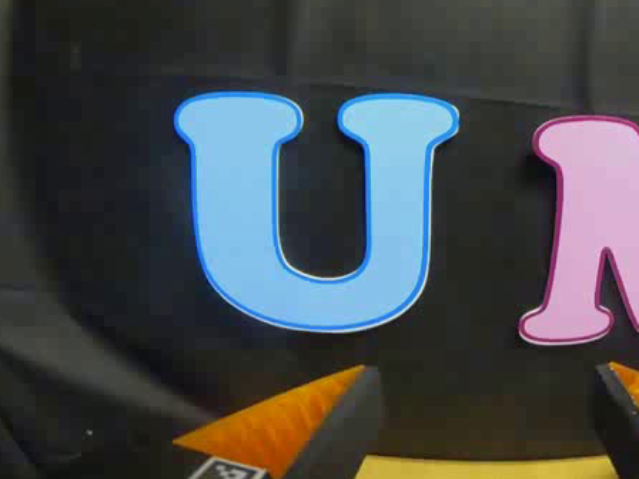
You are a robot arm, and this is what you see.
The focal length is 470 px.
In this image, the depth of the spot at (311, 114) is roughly 19 inches.
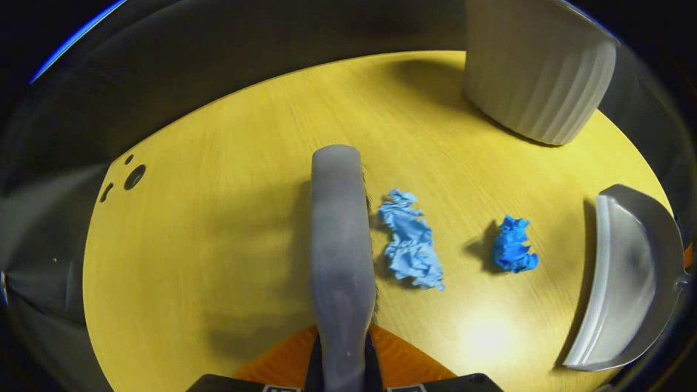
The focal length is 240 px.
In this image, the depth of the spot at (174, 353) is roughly 5 inches.
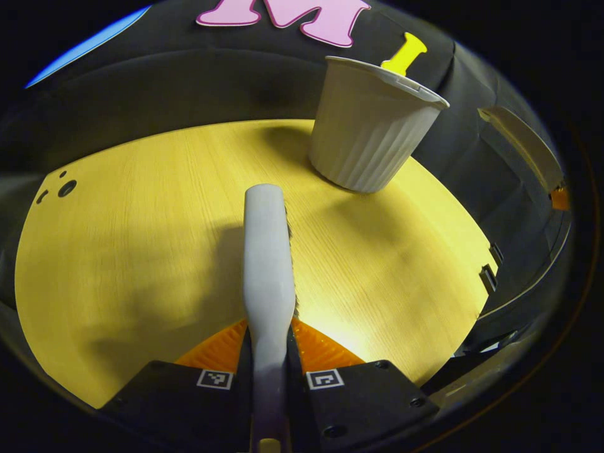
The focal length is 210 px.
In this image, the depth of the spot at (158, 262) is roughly 8 inches.
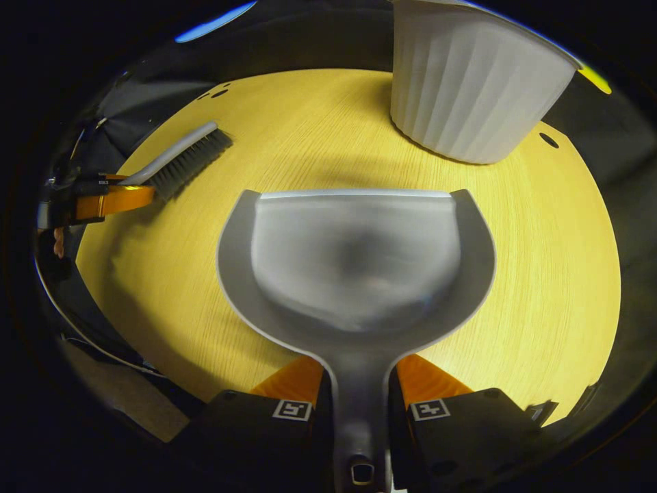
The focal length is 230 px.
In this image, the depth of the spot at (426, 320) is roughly 6 inches.
